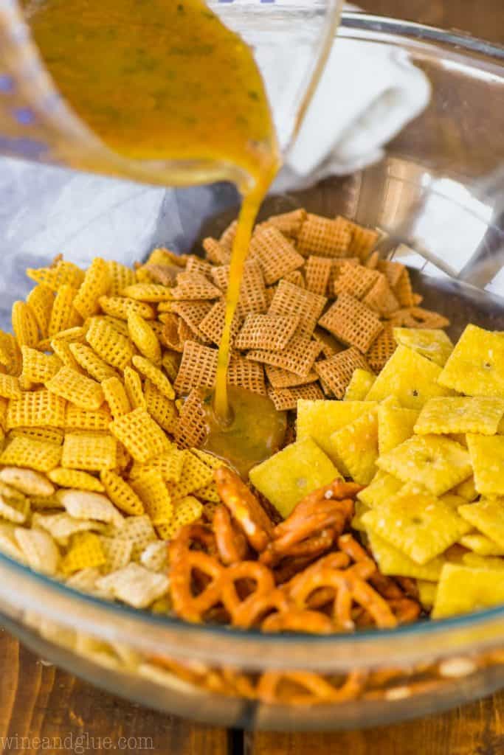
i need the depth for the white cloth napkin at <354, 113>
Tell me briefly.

Maybe 19.9 inches.

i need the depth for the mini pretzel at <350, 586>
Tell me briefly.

Maybe 14.4 inches.

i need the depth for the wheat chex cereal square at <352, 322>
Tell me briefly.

Maybe 18.1 inches.

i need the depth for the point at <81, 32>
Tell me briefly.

Maybe 14.9 inches.

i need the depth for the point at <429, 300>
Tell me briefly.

Maybe 19.3 inches.

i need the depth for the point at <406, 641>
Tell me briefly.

Maybe 12.7 inches.

